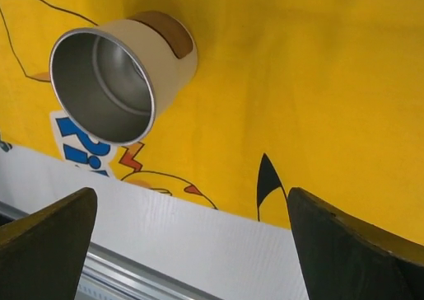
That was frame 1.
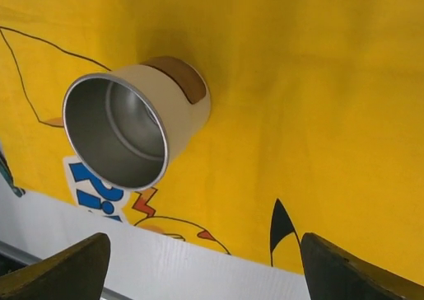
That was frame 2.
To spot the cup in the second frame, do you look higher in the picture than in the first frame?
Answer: No
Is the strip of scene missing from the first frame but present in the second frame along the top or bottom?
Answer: Top
